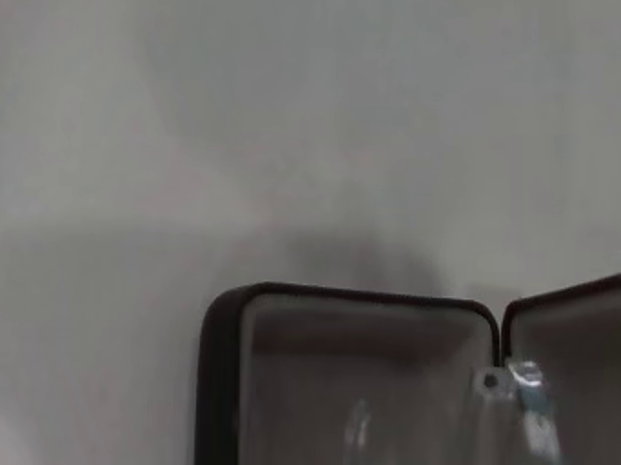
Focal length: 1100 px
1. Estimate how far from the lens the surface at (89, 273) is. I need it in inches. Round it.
about 8in
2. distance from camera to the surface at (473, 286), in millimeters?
about 240mm
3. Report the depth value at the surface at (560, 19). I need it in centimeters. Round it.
about 26cm
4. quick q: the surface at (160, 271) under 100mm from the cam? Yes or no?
no
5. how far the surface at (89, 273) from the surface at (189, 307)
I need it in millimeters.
about 21mm
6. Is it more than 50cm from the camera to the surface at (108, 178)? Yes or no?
no
